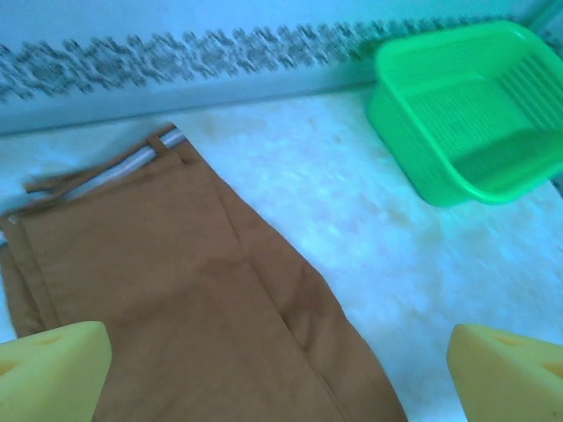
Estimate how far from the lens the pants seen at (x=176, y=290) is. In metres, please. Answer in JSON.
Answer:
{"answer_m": 0.354}
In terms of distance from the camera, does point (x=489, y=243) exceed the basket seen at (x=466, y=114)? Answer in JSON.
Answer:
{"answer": false}
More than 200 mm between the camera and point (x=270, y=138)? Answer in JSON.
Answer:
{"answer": true}
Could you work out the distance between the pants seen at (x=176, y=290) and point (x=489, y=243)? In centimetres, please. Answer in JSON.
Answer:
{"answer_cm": 44.0}
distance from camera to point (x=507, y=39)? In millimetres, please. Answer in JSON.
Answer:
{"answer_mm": 597}
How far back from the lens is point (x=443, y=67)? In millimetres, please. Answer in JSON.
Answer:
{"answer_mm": 589}
